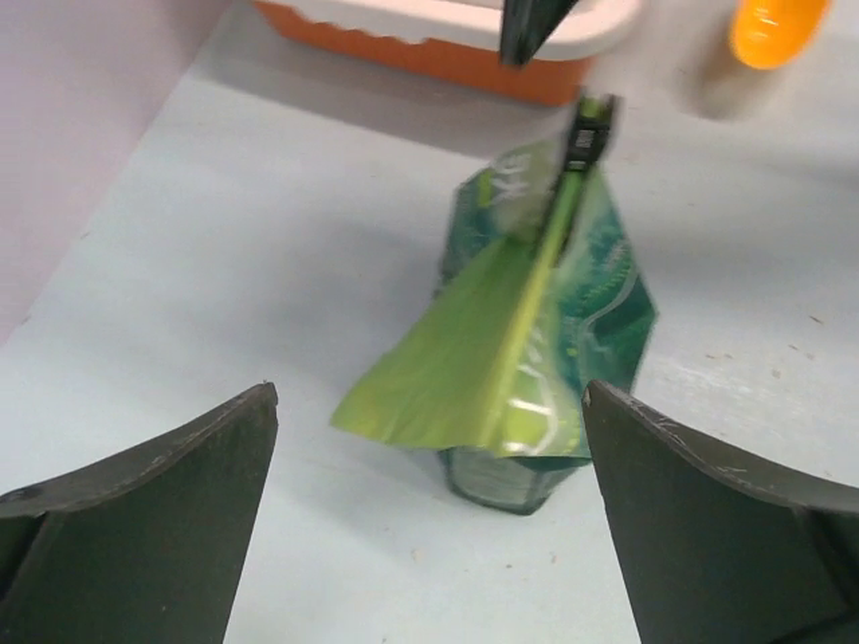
find the forward offset of the litter box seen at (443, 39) from the fingertips along the gripper's axis
[cm] Answer in a sentence. -> Moving straight along its axis, the tool tip reaches the level of the litter box after 33.4 centimetres.
Is 90 centimetres more than the distance from the fingertips to the yellow-orange plastic scoop? -> yes
How far to the left or right of where the gripper is pointing is the litter box, in cm? Answer in a sentence. -> Measured sideways from the fingers, the position of the litter box is 1.0 centimetres to the right.
